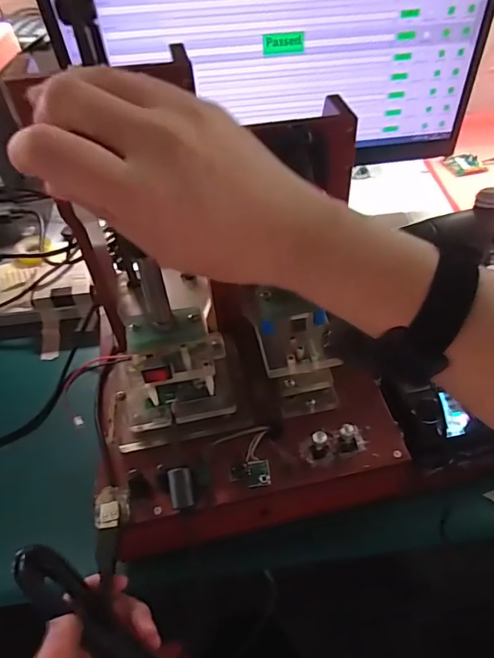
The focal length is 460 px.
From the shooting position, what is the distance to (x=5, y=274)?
0.640 m

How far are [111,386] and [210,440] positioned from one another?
114 mm

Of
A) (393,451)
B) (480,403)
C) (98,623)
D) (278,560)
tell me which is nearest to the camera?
(480,403)

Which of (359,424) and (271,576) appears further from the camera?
(271,576)

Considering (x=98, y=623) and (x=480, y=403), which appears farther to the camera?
(x=98, y=623)

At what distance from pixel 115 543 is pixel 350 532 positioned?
304 mm

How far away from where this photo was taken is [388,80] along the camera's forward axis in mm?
587

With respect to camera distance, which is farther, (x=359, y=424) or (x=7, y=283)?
(x=7, y=283)

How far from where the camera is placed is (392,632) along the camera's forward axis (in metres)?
0.487

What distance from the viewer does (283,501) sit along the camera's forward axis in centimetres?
36.7

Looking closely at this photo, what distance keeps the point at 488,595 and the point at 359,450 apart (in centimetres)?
23.8

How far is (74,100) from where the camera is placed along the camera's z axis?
195 mm

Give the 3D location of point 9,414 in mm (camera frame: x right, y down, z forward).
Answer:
(-259, 100, 527)

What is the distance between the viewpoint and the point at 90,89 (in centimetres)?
19.7

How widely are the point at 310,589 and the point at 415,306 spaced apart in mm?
465

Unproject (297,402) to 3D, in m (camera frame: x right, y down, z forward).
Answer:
(0.047, 0.069, 0.403)

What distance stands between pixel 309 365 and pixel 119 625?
23.9cm

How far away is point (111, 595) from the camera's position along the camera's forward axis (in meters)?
0.311

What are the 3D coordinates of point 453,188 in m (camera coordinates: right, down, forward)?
(0.326, -0.213, 0.712)

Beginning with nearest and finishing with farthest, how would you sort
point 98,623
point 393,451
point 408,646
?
point 98,623
point 393,451
point 408,646

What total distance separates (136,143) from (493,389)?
0.689 ft

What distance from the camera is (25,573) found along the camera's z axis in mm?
289

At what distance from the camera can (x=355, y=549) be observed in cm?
52.2
